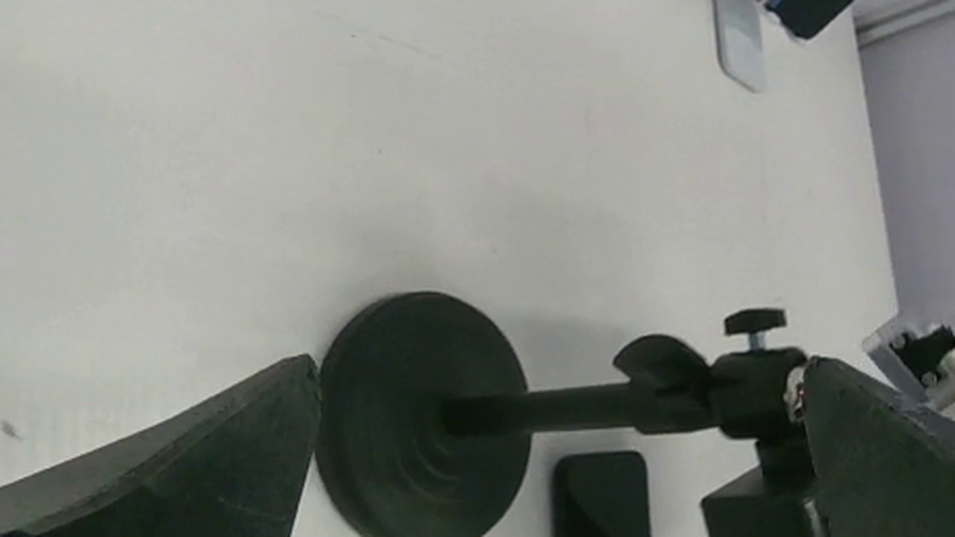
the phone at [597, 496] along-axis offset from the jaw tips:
4 in
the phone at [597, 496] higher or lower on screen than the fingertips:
Lower
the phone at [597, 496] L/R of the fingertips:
Right
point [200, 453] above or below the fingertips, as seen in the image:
Below
